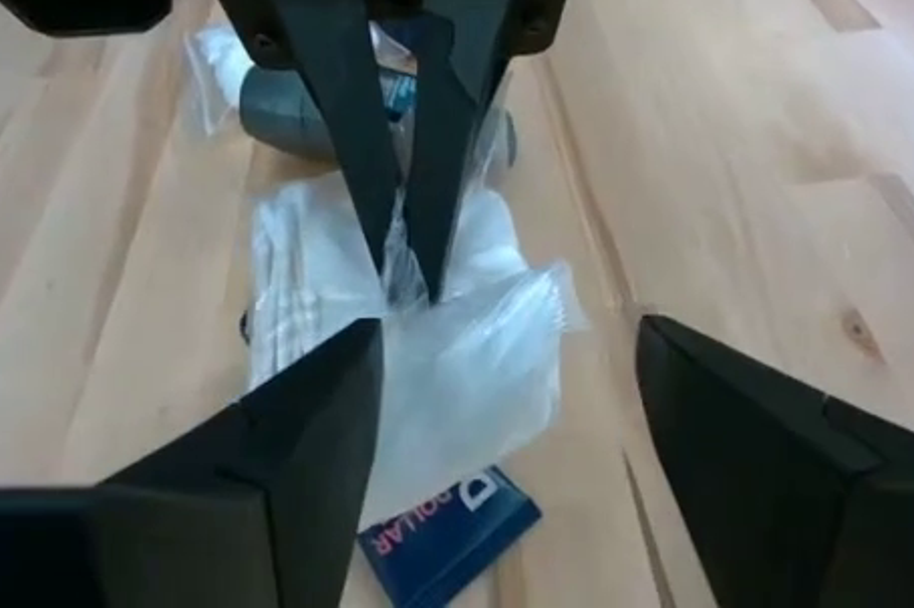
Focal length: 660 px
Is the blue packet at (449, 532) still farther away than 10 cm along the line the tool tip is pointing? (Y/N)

N

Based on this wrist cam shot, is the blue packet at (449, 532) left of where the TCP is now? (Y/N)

Y

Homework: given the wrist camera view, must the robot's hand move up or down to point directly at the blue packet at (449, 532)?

down

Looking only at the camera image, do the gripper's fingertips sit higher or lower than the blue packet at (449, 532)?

higher

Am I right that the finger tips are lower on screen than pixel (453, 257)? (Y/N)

Y

